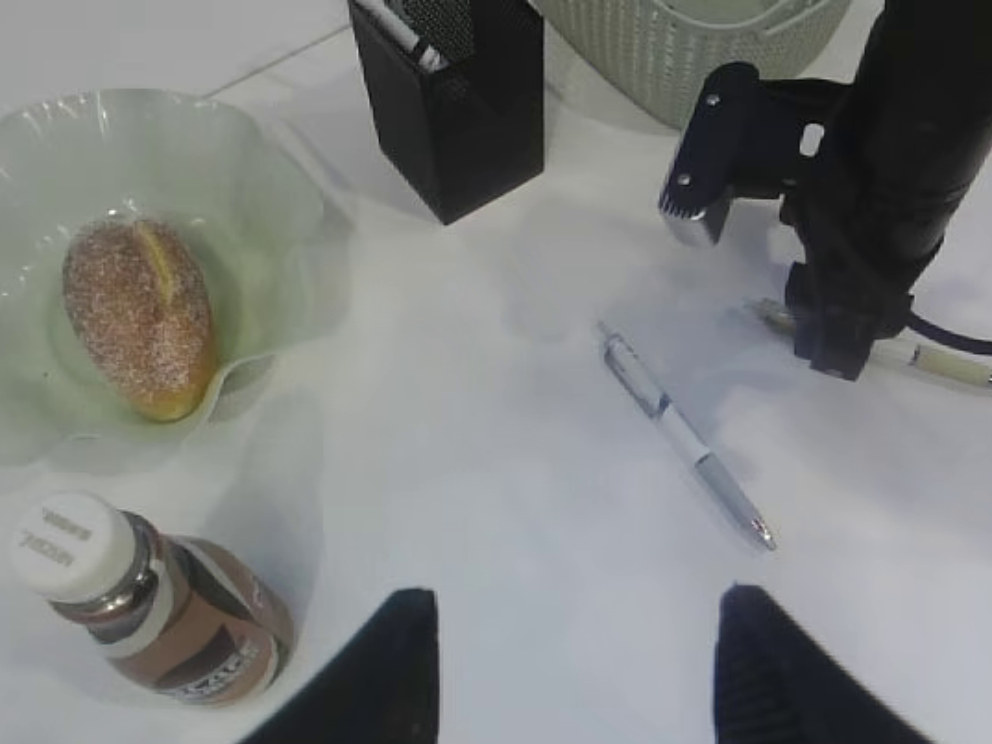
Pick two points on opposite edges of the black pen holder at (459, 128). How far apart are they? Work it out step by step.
Real size ~ 9.4 cm
Edges: (374, 111), (542, 111)
Size in pixels = 542 - 374 = 168 px
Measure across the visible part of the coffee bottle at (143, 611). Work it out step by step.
Real size ~ 5.1 cm
Edges: (118, 668), (176, 538)
Size in pixels = sqrt((176 - 118)**2 + (668 - 538)**2) = 142 px
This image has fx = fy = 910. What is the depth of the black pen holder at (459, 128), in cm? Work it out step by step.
Depth = focal length * real size / size in pixels = 910 * 9.4 / 168 = 50.9 cm
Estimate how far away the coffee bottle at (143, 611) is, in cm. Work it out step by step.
Depth = focal length * real size / size in pixels = 910 * 5.1 / 142 = 32.7 cm
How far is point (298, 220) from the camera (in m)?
0.473
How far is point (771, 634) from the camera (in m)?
0.102
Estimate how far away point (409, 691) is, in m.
0.098
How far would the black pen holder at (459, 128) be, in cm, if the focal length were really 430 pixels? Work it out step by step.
Depth = focal length * real size / size in pixels = 430 * 9.4 / 168 = 24.1 cm
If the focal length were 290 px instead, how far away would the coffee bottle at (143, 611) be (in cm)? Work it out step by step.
Depth = focal length * real size / size in pixels = 290 * 5.1 / 142 = 10.4 cm
